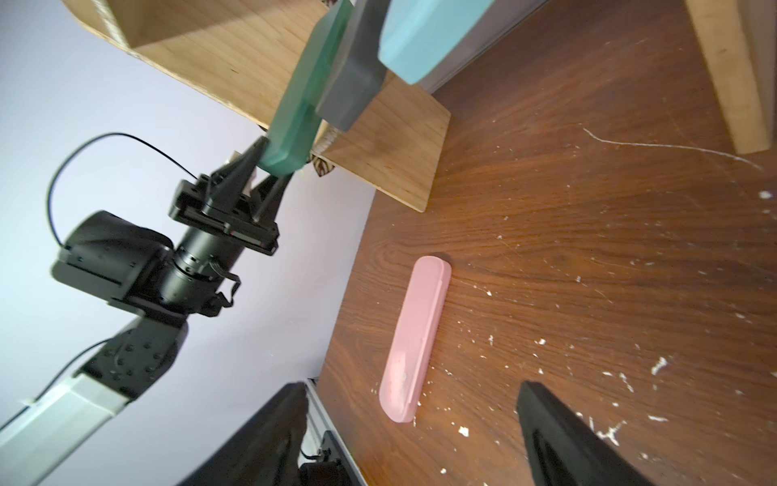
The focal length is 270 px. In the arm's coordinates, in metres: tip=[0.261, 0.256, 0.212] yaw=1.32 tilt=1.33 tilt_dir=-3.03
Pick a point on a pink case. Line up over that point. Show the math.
Pink case: at (403, 375)
Spot straight below the gripper: (650, 439)
Gap right in the image ≈ -0.249 m
Gap up in the image ≈ 0.085 m
Image right, in the arm's axes = (cos(yaw), sin(yaw)) = (cos(1.32), sin(1.32)) = (0.248, 0.969)
Image up, in the arm's axes = (-sin(yaw), cos(yaw)) = (-0.969, 0.248)
Move = gap right × image right + gap up × image up = -0.249 × (0.248, 0.969) + 0.085 × (-0.969, 0.248) = (-0.144, -0.220) m
Goal = tip + move = (0.261, 0.256) + (-0.144, -0.220) = (0.117, 0.036) m
Distance to move = √((-0.144)² + (-0.220)²) = 0.263 m
Lined up before moving (within 0.02 m)? 0.263 ≥ 0.02, so no
